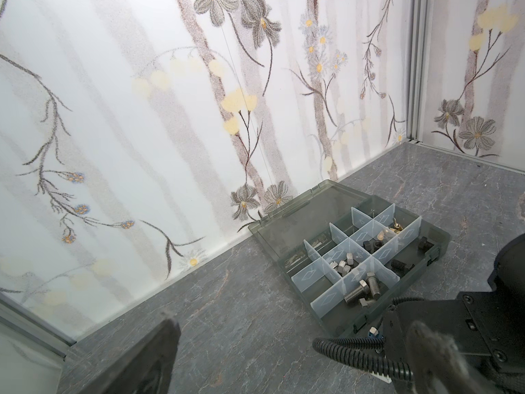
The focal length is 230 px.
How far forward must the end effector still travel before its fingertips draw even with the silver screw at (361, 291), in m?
0.240 meters from the fingertips.
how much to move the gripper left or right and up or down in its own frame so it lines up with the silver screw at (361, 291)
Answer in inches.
Shift 5.2 inches right and 9.6 inches down.
